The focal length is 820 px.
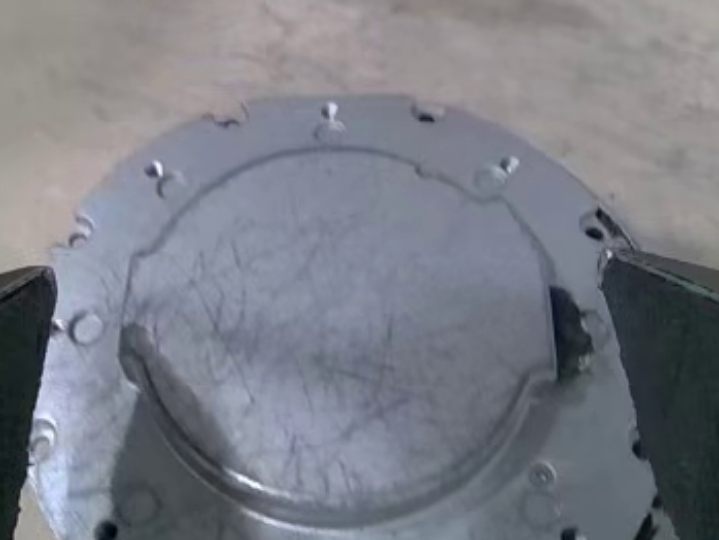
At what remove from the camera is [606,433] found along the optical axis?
9.9 cm

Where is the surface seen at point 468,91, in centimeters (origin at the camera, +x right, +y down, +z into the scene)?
(2.4, -4.1, 18.8)

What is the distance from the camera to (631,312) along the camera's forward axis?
99mm

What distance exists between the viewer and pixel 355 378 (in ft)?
0.338

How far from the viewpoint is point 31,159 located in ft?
0.568

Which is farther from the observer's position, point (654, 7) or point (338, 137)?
point (654, 7)

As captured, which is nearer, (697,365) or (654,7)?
(697,365)

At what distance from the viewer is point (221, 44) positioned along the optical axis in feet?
0.631

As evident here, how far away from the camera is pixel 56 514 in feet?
0.313

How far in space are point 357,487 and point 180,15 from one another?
14.0 centimetres

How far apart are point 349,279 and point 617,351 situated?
0.034 meters

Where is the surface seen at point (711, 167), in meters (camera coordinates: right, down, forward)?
(0.074, -0.022, 0.182)

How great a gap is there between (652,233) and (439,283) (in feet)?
0.267

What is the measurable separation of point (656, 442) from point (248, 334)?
0.049m

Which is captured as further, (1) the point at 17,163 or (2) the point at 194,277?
(1) the point at 17,163

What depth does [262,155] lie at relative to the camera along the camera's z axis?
4.55 inches

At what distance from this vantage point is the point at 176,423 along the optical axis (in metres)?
0.100

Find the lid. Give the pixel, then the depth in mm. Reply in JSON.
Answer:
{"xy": [332, 382], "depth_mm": 103}
